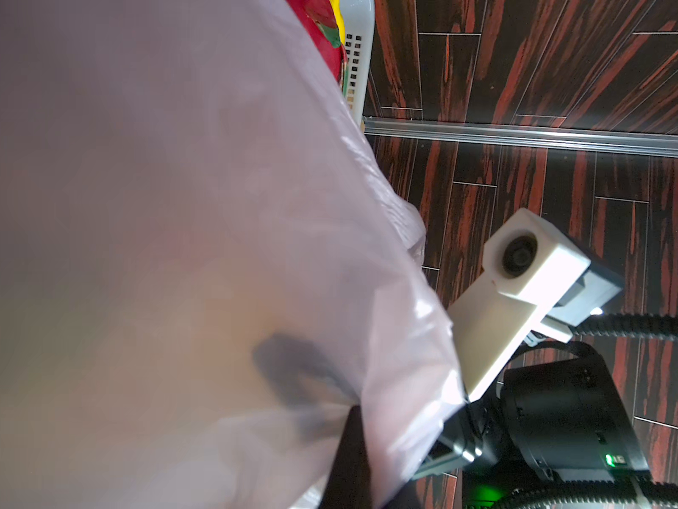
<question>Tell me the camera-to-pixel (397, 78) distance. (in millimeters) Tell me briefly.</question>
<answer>About 630 mm from the camera.</answer>
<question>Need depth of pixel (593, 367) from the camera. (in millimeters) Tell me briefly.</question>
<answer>Around 146 mm.</answer>
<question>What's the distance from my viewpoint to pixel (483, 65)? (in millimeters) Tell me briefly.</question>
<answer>Somewhere near 537 mm.</answer>
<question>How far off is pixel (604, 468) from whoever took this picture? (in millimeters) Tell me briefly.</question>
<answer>Around 134 mm.</answer>
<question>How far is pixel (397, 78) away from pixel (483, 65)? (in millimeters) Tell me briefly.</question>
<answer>Best guess: 177 mm.</answer>
